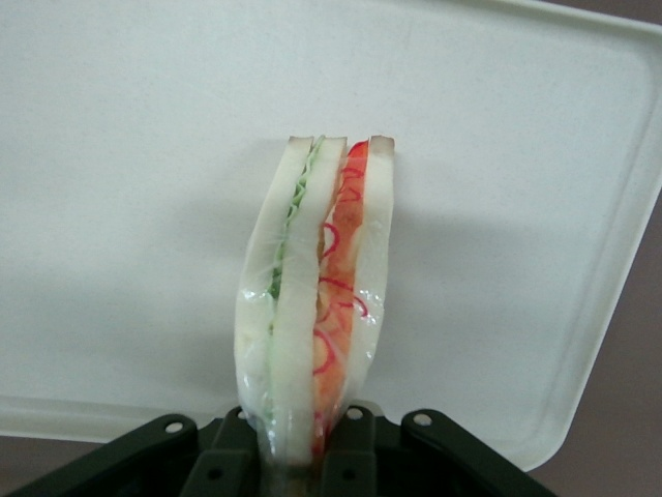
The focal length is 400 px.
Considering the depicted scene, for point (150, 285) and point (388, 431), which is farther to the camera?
point (150, 285)

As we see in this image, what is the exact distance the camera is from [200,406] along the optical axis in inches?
9.62

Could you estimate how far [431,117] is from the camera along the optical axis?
0.20 m

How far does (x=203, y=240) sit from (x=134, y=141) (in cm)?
5.9

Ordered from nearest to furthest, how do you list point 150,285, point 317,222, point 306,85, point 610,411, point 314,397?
1. point 314,397
2. point 317,222
3. point 306,85
4. point 150,285
5. point 610,411

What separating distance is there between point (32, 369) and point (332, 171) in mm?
214

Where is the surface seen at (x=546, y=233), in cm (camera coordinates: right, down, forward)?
(12.0, -1.2, 22.5)

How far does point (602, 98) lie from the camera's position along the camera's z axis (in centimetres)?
20.6

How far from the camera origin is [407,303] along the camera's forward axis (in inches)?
9.18

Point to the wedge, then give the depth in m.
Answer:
(316, 310), 0.115 m

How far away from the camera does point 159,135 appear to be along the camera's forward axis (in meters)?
0.20

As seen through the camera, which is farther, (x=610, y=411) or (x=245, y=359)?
(x=610, y=411)

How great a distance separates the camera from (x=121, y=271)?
218mm

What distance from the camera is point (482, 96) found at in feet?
0.67

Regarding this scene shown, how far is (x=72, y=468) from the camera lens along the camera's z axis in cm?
9.5

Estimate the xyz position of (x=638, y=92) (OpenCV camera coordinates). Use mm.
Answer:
(157, -83, 206)

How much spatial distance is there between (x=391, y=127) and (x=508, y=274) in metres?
0.11

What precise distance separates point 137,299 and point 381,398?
6.15 inches
